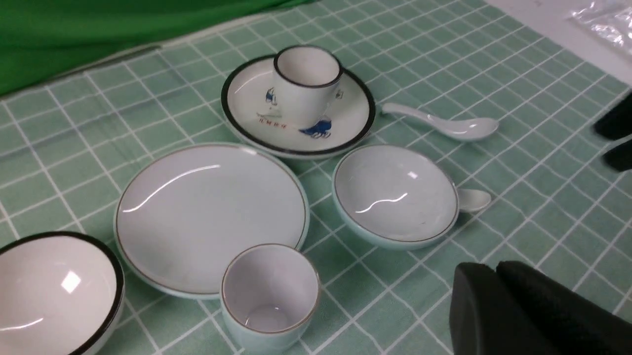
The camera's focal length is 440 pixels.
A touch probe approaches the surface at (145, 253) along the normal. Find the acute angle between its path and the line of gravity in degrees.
24°

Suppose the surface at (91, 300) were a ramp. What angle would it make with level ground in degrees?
37°

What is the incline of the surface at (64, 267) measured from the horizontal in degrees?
42°

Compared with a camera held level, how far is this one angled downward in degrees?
49°

